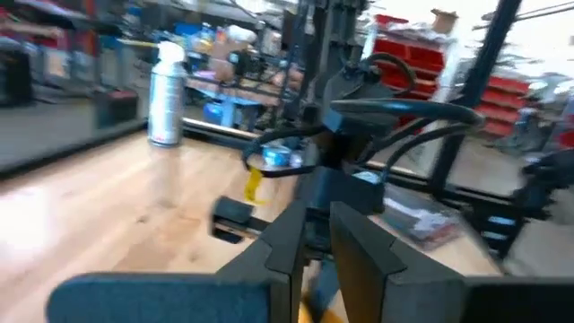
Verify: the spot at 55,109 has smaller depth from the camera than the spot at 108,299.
no
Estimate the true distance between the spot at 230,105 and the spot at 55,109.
~237.3 centimeters
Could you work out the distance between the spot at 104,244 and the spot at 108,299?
~37.9 centimeters
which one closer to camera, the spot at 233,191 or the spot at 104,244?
the spot at 104,244
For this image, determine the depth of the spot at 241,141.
~77.0 centimeters
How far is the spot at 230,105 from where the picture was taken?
~213.0 centimeters
